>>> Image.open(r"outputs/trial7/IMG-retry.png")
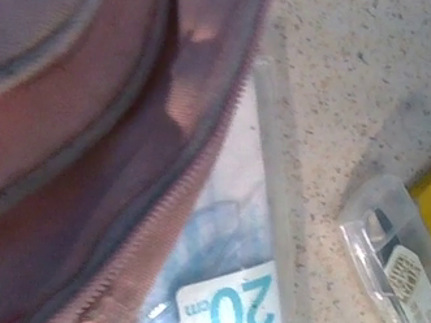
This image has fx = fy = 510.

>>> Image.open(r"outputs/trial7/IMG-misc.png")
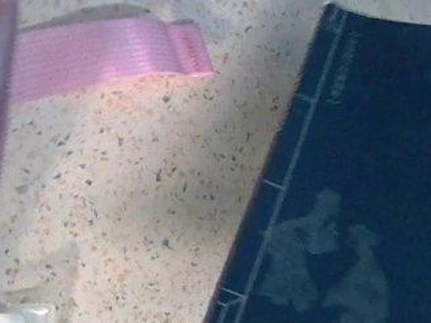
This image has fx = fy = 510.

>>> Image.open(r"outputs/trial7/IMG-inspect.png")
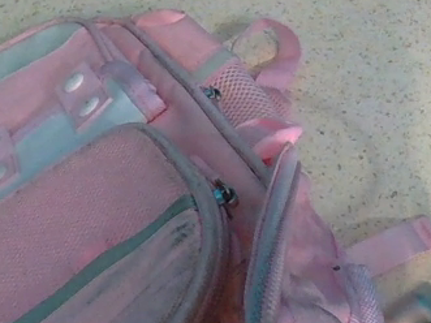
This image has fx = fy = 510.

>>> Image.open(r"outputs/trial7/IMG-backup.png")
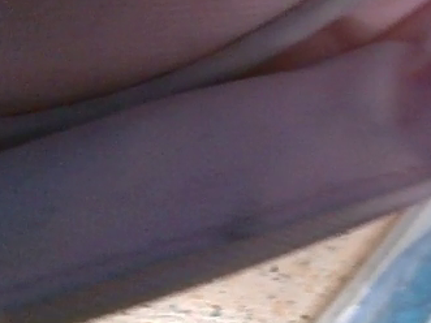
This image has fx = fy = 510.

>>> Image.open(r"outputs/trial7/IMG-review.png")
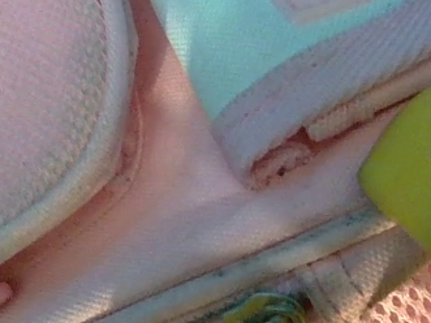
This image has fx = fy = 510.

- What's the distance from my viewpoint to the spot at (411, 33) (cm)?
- 8.4 centimeters.
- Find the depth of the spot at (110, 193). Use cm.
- 10.4 centimeters.
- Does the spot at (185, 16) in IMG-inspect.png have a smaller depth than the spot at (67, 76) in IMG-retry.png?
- No.
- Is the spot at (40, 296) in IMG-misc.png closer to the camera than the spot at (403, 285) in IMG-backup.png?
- No.
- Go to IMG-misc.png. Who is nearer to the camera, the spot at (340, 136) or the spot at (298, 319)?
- The spot at (298, 319).
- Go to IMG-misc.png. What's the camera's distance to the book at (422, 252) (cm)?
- 18.9 centimeters.
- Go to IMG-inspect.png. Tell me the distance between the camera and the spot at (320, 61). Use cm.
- 43.2 centimeters.
